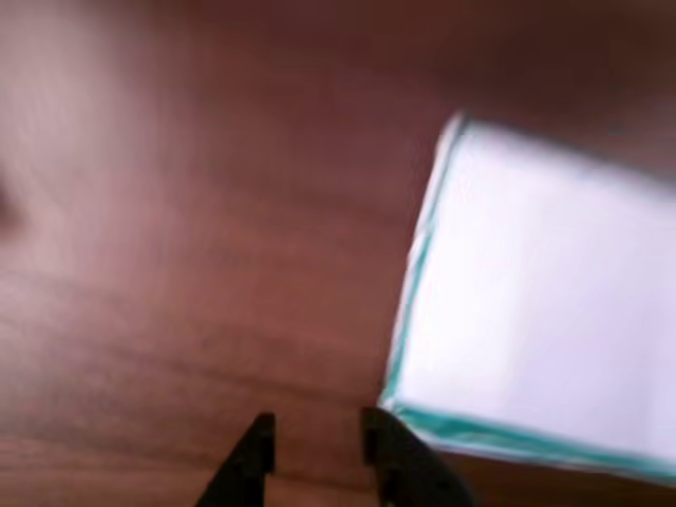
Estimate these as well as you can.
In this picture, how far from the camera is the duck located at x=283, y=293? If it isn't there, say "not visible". not visible
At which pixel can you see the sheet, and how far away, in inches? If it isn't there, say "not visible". x=539, y=306, 8.2 inches
